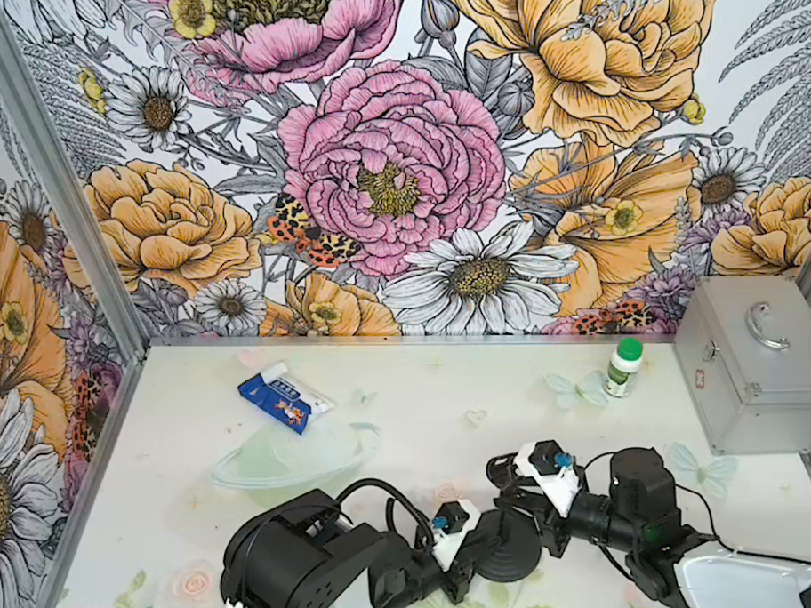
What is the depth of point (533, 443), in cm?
77.8
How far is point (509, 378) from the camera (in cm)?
119.1
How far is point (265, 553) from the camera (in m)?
0.586
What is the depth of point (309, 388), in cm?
114.4
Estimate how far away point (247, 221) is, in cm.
107.8
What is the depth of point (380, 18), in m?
0.857
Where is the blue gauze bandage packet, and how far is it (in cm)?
(295, 405), 109.8 cm
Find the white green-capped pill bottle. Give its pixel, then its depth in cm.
(626, 359), 109.1 cm
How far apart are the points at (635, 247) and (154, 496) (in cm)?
86.7
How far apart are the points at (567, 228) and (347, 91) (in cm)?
40.4
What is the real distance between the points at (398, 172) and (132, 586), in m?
0.708
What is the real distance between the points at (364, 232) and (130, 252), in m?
0.395
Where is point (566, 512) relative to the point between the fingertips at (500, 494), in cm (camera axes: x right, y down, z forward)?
7.0, 1.0, -8.1
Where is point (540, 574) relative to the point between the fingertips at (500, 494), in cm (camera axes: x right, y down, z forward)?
6.3, 12.2, 7.2
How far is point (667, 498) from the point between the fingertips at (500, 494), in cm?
23.0
